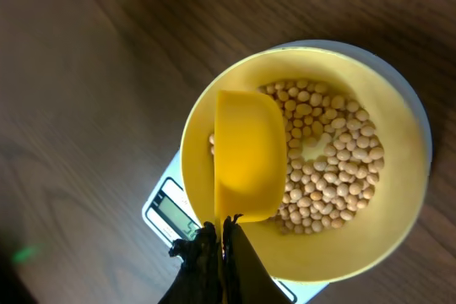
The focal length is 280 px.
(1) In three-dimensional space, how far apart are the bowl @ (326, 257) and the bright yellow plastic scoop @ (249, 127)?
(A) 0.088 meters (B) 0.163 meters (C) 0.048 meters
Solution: A
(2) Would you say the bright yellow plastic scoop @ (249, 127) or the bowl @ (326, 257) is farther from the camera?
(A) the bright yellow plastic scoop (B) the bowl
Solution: B
